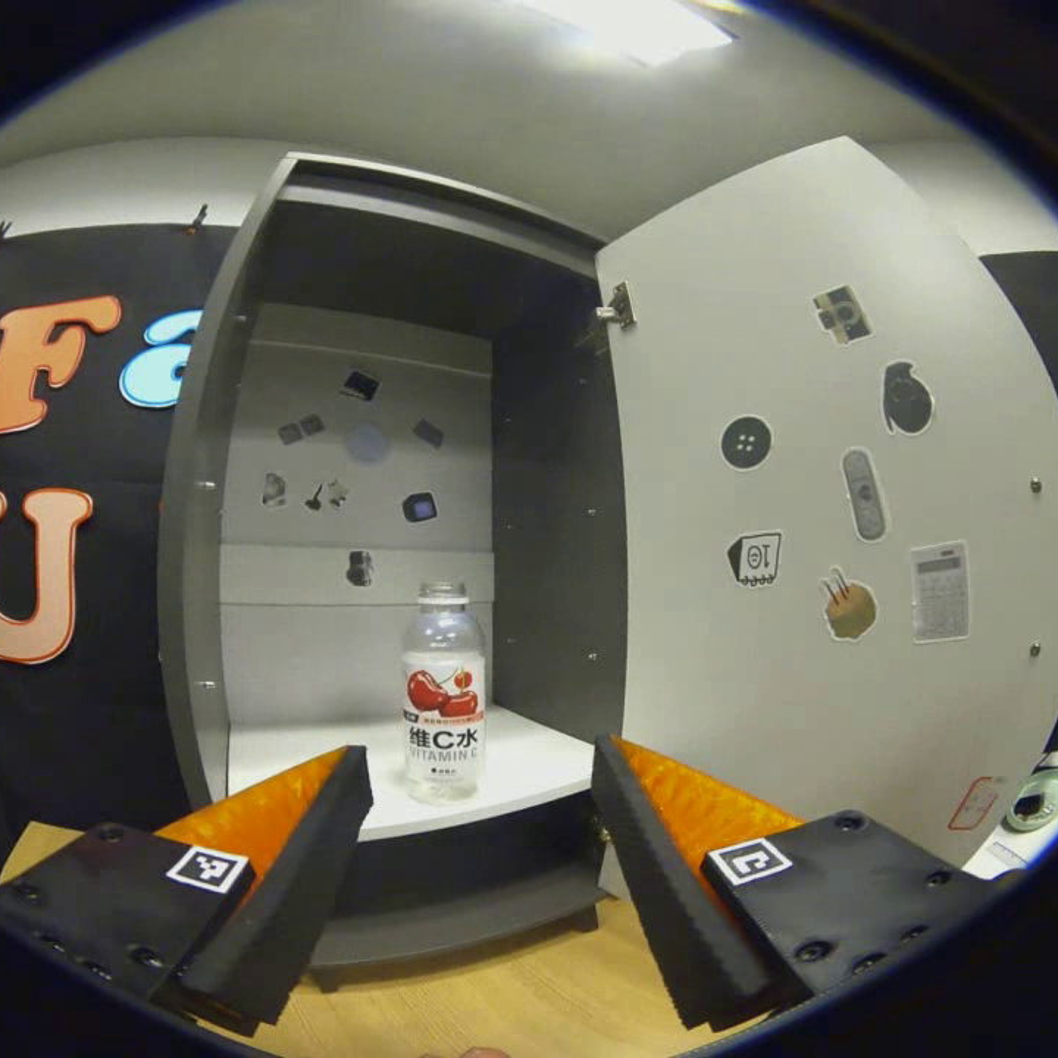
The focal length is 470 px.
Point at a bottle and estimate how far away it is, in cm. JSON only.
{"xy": [447, 666], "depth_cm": 32.8}
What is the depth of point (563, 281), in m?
0.472
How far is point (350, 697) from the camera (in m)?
0.568
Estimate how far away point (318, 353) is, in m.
0.595
